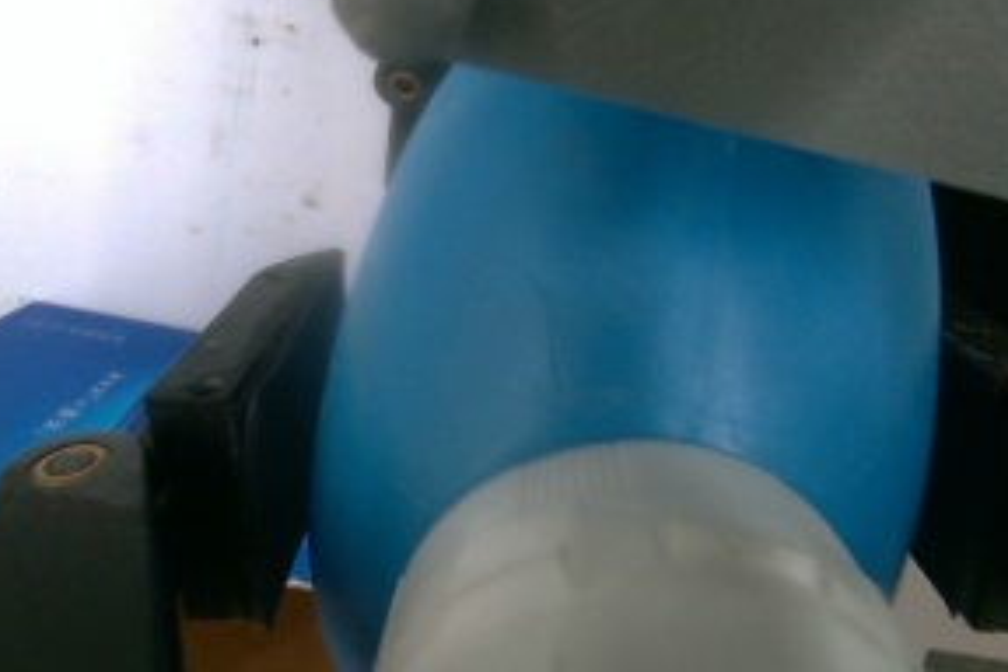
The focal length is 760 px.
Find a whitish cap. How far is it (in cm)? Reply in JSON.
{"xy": [638, 568], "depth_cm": 5.0}
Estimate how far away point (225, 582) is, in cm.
7.4
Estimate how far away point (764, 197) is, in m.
0.065
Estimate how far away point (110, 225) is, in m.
0.365
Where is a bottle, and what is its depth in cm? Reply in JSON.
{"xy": [638, 306], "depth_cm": 6.3}
